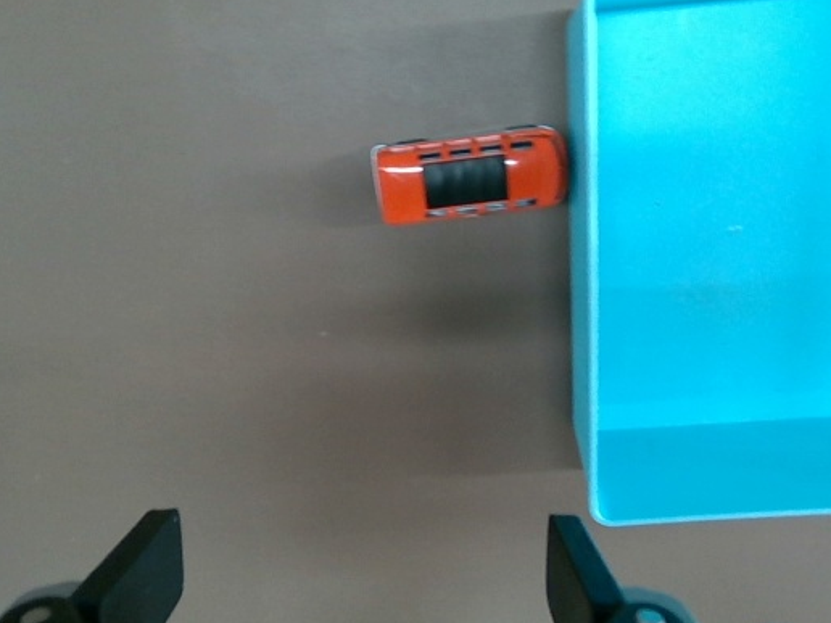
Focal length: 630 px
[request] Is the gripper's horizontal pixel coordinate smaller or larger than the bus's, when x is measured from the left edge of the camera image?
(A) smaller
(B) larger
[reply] A
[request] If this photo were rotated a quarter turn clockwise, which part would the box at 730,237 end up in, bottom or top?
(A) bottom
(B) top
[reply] A
